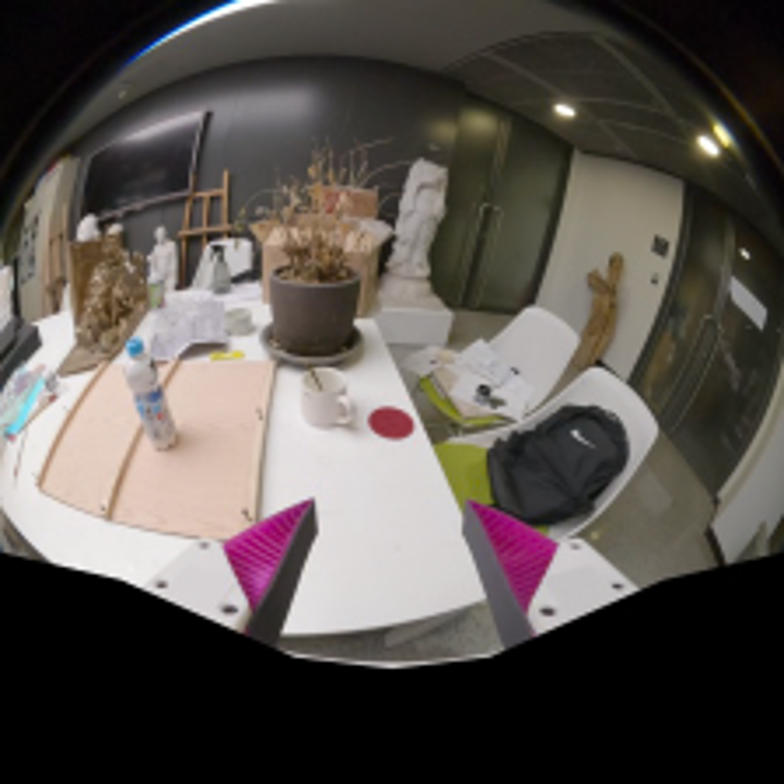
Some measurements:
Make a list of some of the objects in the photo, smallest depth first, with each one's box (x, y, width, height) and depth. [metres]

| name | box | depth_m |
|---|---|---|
| plastic water bottle | [126, 340, 49, 112] | 0.341 |
| white mug | [301, 368, 53, 59] | 0.516 |
| red round coaster | [368, 406, 45, 32] | 0.604 |
| gray plant pot | [270, 270, 90, 87] | 0.650 |
| black backpack | [486, 406, 144, 119] | 0.782 |
| white chair | [448, 368, 210, 171] | 0.872 |
| cardboard box | [252, 217, 130, 101] | 0.886 |
| white chair | [490, 308, 88, 102] | 1.270 |
| white statue | [147, 228, 31, 66] | 1.767 |
| white statue | [378, 158, 70, 150] | 2.032 |
| brown wooden sculpture | [570, 252, 53, 119] | 2.650 |

